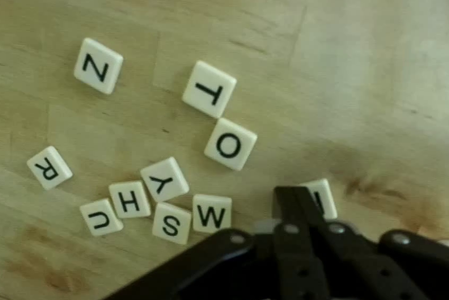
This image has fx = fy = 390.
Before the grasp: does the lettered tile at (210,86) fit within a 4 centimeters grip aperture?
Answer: yep
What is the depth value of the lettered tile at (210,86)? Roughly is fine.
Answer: 16 centimeters
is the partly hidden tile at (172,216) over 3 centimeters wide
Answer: nope
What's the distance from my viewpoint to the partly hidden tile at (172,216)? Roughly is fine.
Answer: 19 centimeters
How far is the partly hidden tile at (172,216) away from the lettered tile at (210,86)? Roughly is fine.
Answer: 7 centimeters
